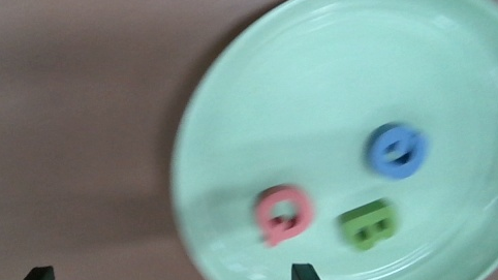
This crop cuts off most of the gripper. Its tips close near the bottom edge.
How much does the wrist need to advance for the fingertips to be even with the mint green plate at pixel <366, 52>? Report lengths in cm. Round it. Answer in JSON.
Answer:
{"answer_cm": 6}
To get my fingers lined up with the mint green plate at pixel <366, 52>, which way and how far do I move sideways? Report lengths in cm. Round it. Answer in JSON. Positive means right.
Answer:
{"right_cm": 10}
